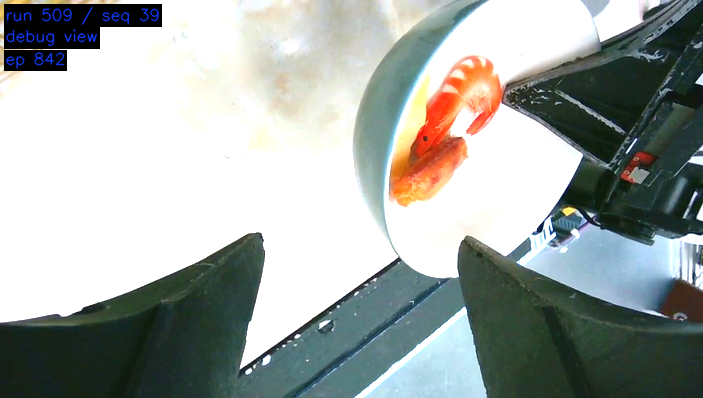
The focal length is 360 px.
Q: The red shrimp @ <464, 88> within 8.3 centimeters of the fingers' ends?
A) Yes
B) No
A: B
